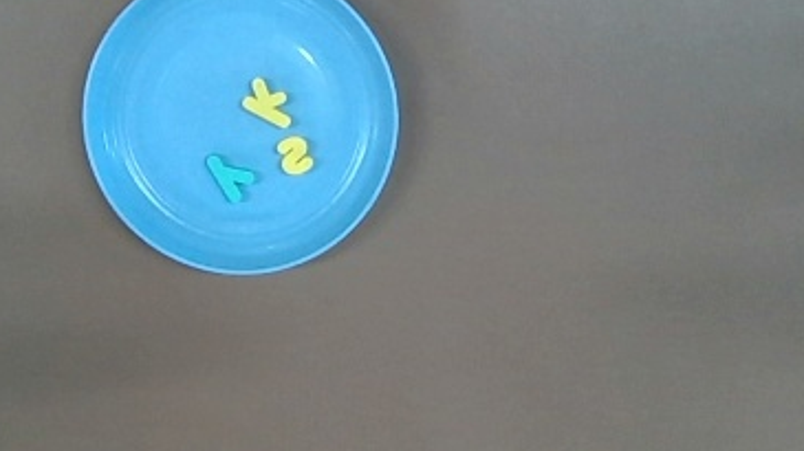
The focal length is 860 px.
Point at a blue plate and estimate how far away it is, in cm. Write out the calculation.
Position in the image: (241, 119)
Endpoints: (84, 117), (397, 117)
Apparent size = 397 − 84 = 313 px
Real size ≈ 19.7 cm
Depth = focal length × real size / apparent size = 860 × 19.7 / 313 = 54.1 cm
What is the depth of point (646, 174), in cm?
56.6
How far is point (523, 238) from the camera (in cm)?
57.3
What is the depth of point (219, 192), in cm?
56.2
